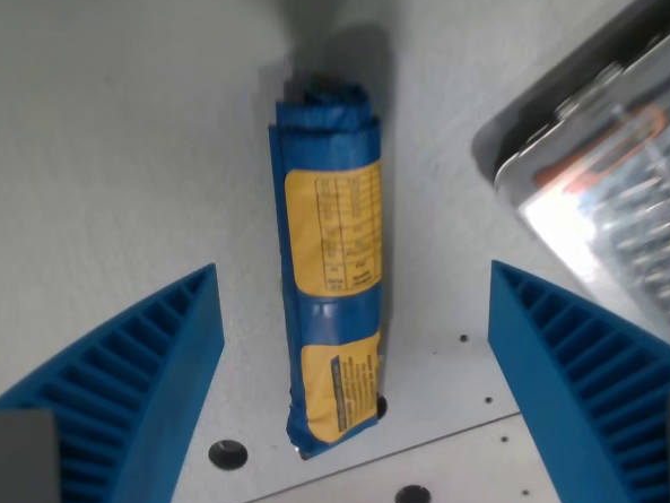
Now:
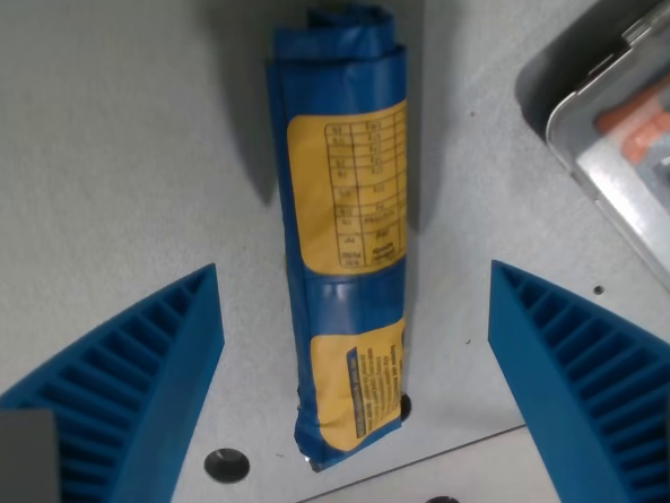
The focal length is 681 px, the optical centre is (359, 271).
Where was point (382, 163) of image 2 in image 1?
[360, 209]
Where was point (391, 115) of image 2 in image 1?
[368, 172]
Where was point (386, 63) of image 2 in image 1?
[364, 134]
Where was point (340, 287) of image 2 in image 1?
[326, 306]
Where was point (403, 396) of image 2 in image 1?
[380, 397]
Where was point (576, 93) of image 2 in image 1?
[519, 154]
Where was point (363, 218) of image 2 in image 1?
[345, 252]
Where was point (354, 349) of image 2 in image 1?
[337, 357]
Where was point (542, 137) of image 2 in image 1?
[492, 188]
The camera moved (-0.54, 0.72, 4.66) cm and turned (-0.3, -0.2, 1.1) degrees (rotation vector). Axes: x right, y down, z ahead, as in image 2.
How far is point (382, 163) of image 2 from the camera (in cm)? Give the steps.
Match in image 1: (360, 209)
Lens distortion: small
Without the rotation = (360, 209) rotated by (0.3, 0.2, -1.1) degrees = (361, 205)
Parallax in y = 205 − 163 = 42 px
Pixels from centre = 205 − 271 = -66 px
Depth = (focal length × move down − pixels from centre × move ahead) ÷ parallax = (681 × 0.72 − (-66) × 4.66) ÷ 42 = (490.32 − (-307.56)) ÷ 42 = 797.88 ÷ 42 = 19.0 cm
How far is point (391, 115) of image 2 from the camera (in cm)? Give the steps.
Match in image 1: (368, 172)
Lens distortion: small
Without the rotation = (368, 172) rotated by (0.3, 0.2, -1.1) degrees = (368, 168)
Parallax in y = 168 − 115 = 53 px
Pixels from centre = 168 − 271 = -103 px
Depth = (focal length × move down − pixels from centre × move ahead) ÷ parallax = (681 × 0.72 − (-103) × 4.66) ÷ 53 = (490.32 − (-479.98)) ÷ 53 = 970.3 ÷ 53 = 18.3 cm
